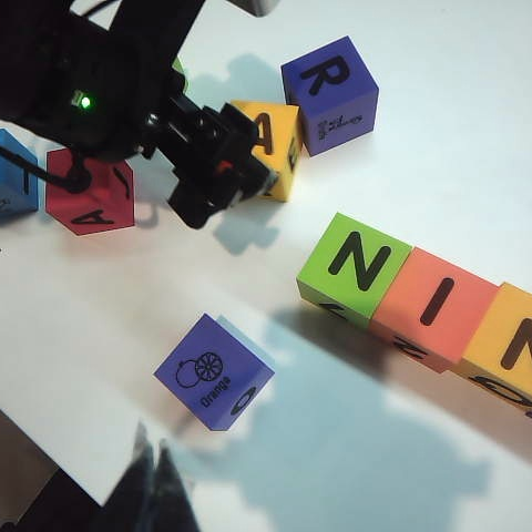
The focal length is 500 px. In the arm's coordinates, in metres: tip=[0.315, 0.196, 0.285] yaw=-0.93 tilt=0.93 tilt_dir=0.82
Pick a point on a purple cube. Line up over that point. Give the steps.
Purple cube: pixel (211, 371)
Spot straight below the gripper: (284, 457)
Gap right in the image ≈ -0.039 m
Gap up in the image ≈ 0.049 m
Image right, in the arm's axes = (cos(yaw), sin(yaw)) = (cos(-0.93), sin(-0.93)) = (0.598, -0.802)
Image up, in the arm's axes = (-sin(yaw), cos(yaw)) = (0.802, 0.598)
Move = gap right · image right + gap up · image up = -0.039 · (0.598, -0.802) + 0.049 · (0.802, 0.598) = (0.016, 0.061) m
Goal = tip + move = (0.315, 0.196) + (0.016, 0.061) = (0.331, 0.257) m
Distance to move = √(0.016² + 0.061²) = 0.063 m
Lined up before moving (within 0.02 m)? 0.063 ≥ 0.02, so no
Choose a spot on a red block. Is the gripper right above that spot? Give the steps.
Red block: pixel (102, 207)
Spot straight below the gripper: (284, 457)
Gap right in the image ≈ -0.125 m
Gap up in the image ≈ 0.175 m
Image right, in the arm's axes = (cos(yaw), sin(yaw)) = (cos(-0.93), sin(-0.93)) = (0.598, -0.802)
Image up, in the arm's axes = (-sin(yaw), cos(yaw)) = (0.802, 0.598)
Move = gap right · image right + gap up · image up = -0.125 · (0.598, -0.802) + 0.175 · (0.802, 0.598) = (0.066, 0.205) m
Goal = tip + move = (0.315, 0.196) + (0.066, 0.205) = (0.381, 0.401) m
Distance to move = √(0.066² + 0.205²) = 0.215 m
Lined up (within 0.02 m)? 0.215 ≥ 0.02, so no
